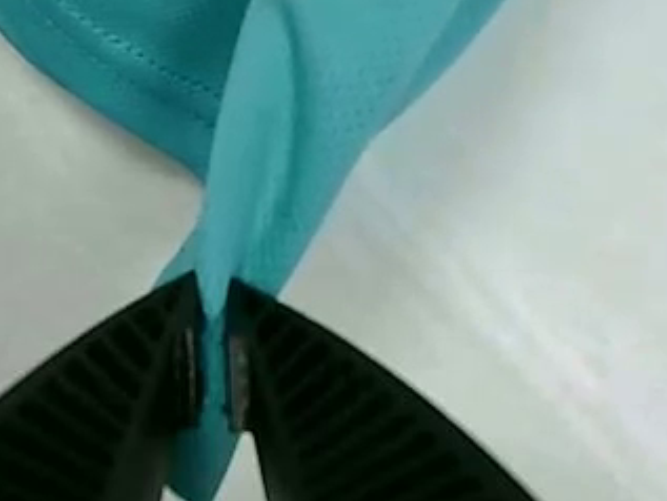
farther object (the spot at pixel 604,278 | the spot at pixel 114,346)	the spot at pixel 604,278
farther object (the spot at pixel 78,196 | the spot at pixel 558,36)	the spot at pixel 78,196
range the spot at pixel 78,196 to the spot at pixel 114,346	12.8 cm
